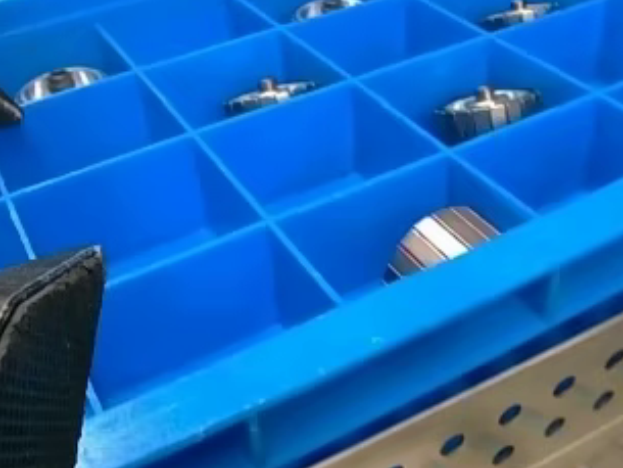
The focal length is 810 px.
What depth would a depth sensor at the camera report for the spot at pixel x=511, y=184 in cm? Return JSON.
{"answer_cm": 23.1}
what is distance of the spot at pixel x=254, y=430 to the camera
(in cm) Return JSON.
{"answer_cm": 14.8}
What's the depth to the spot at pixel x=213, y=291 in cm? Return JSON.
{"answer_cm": 19.8}
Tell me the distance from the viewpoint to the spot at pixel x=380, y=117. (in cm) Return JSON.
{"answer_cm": 24.3}
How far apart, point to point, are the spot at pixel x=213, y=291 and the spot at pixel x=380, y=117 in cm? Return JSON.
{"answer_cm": 8.0}
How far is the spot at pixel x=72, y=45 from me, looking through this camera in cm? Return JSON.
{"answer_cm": 29.1}
